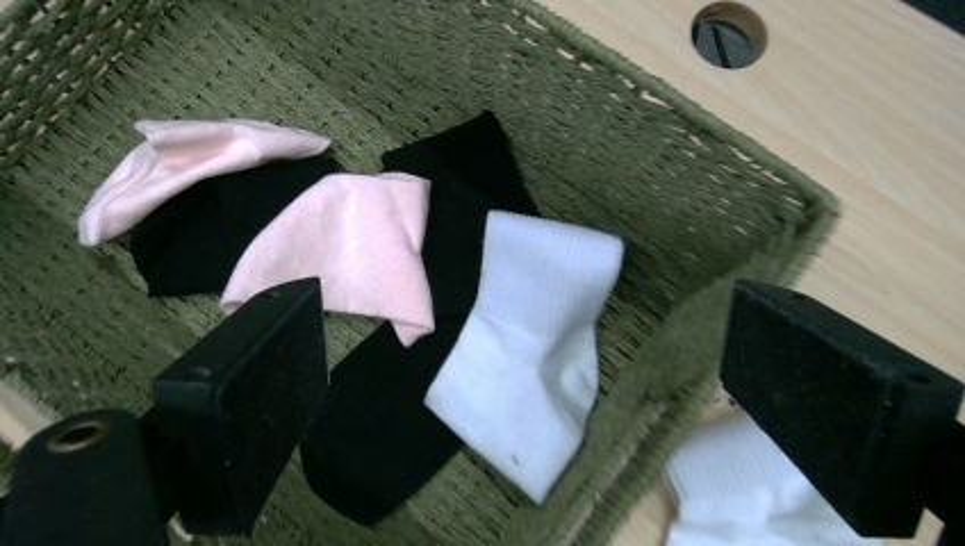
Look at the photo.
Ignoring horizontal offset, is the white sock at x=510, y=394 down or up from the ribbed white fabric at x=749, y=499 in the frame?
=> up
Which side of the image would the white sock move toward on its way to the ribbed white fabric at x=749, y=499, the left or the right?
=> right
Is the white sock wider than a width of 0.16 meters? Answer yes or no.
=> no
